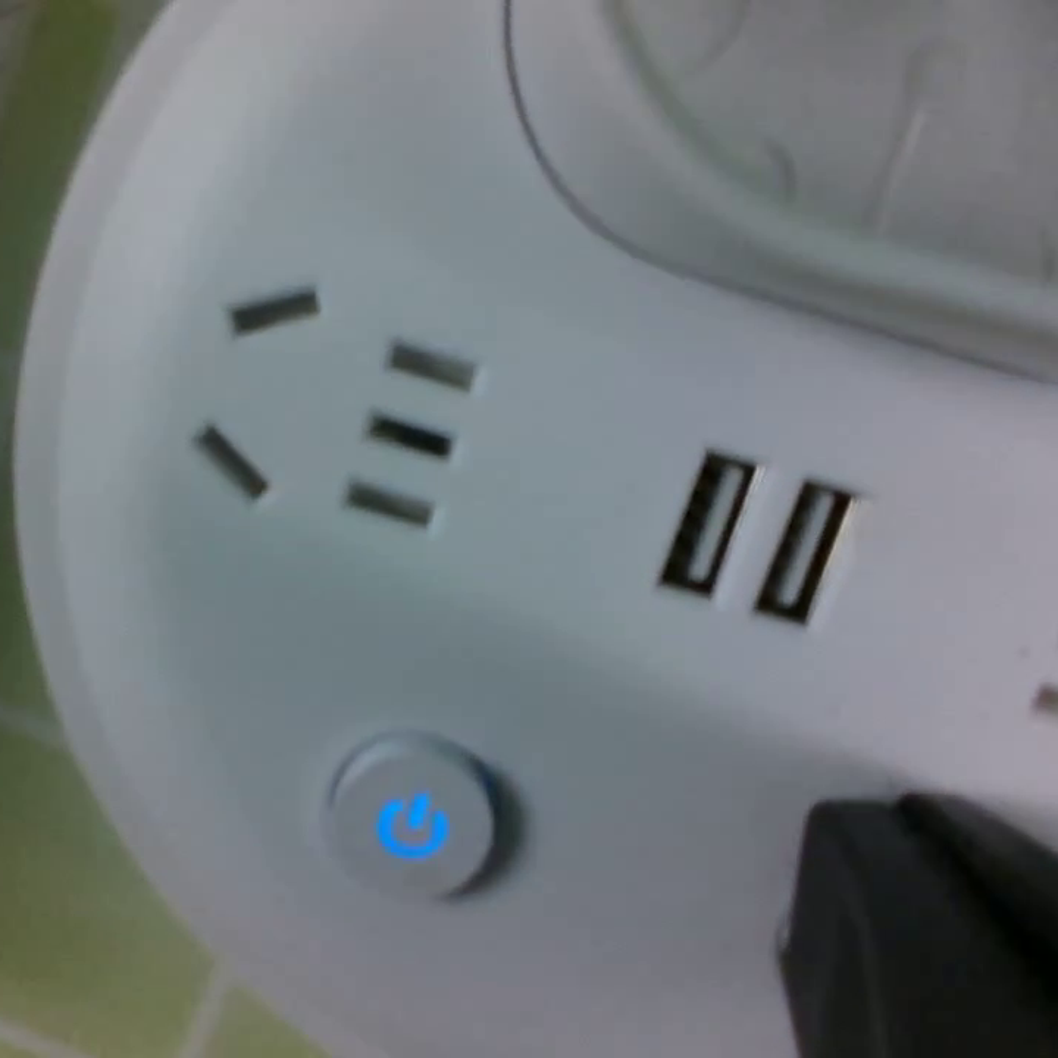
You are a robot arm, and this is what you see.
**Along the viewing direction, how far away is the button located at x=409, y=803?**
~4.6 inches.

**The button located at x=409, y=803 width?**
~0.6 inches.

